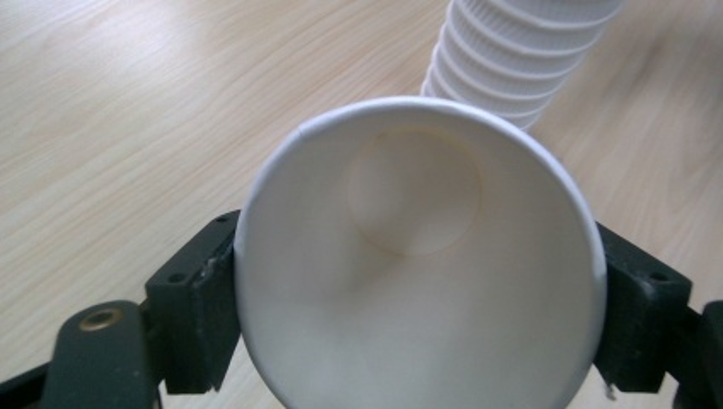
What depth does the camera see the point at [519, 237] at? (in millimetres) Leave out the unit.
90

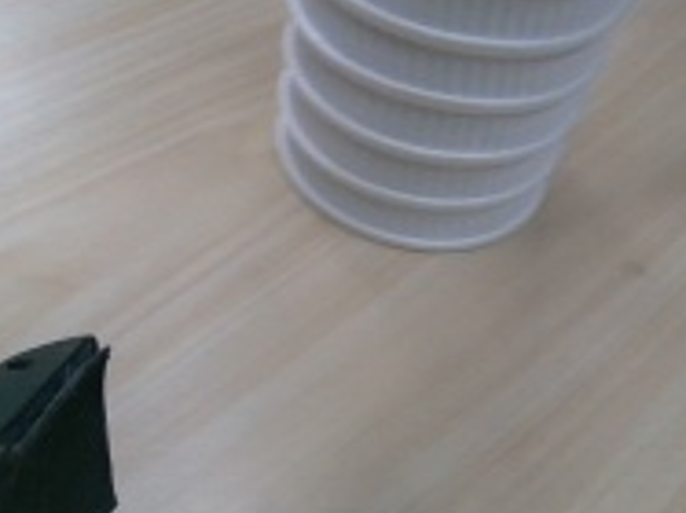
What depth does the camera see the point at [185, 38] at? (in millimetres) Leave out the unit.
260

